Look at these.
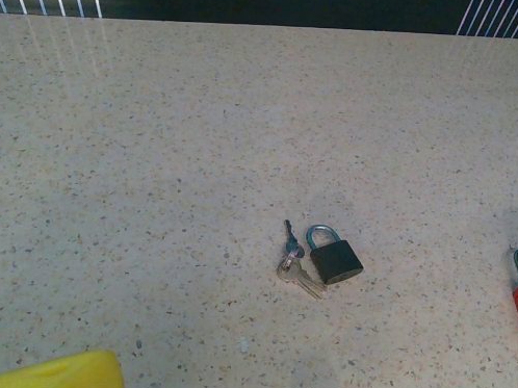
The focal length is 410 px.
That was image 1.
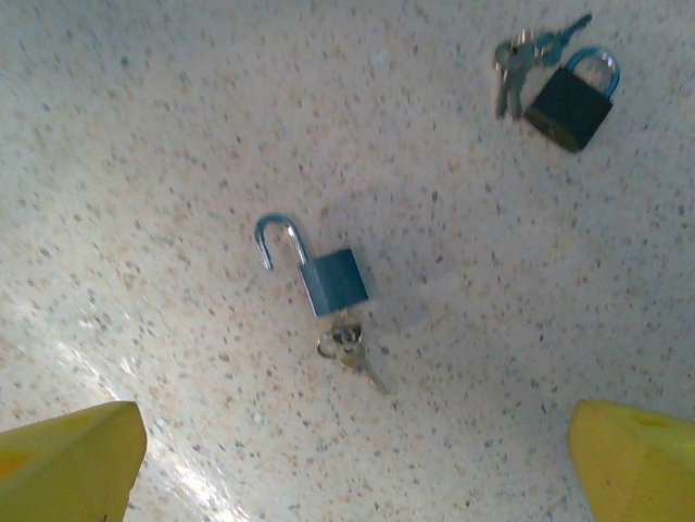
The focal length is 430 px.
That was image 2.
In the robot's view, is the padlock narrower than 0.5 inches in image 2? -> No.
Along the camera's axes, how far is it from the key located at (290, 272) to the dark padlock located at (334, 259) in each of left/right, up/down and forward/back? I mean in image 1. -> 1.3 inches to the right / 0.4 inches up / 0.1 inches forward.
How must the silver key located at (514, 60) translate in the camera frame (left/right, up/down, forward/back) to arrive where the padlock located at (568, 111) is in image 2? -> 0.8 inches to the right / 1.1 inches down / 0.4 inches back.
